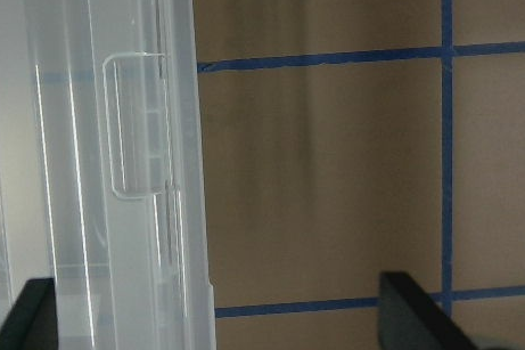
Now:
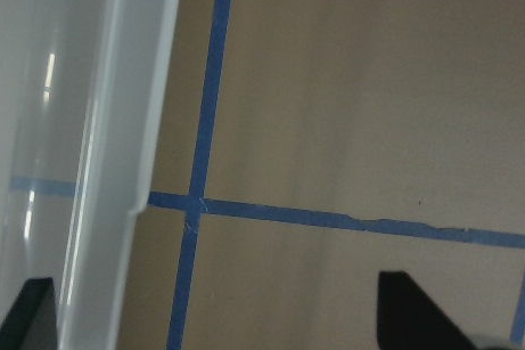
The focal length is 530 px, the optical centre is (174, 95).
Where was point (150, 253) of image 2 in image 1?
[421, 92]
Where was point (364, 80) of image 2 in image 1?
out of view
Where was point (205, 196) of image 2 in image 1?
[453, 45]
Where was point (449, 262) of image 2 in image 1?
out of view
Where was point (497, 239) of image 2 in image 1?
out of view
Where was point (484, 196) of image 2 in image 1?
out of view
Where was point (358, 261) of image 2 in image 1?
out of view
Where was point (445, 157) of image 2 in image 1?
out of view
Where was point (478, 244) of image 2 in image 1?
out of view
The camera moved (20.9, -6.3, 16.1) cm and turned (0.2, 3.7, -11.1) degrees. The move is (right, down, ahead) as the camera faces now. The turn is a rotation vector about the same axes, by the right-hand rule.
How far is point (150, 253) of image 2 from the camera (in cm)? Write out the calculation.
In image 1: (421, 92)
Lens distortion: small
With the camera's turn undone = (421, 92) rotated by (-0.2, -3.7, 11.1) degrees = (377, 137)
Shift in x = 377 - 150 = 227 px
Pixels from centre = 377 - 174 = 203 px
Depth = (focal length * move right - pixels from centre * move ahead) / shift = (530 * 20.9 - 203 * 16.1) / 227 = (11077 - 3268.3) / 227 = 7808.7 / 227 = 34.4 cm
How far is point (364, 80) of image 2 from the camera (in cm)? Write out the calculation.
In image 1: out of view, so can't triangulate
Depth ~ 34.2 cm
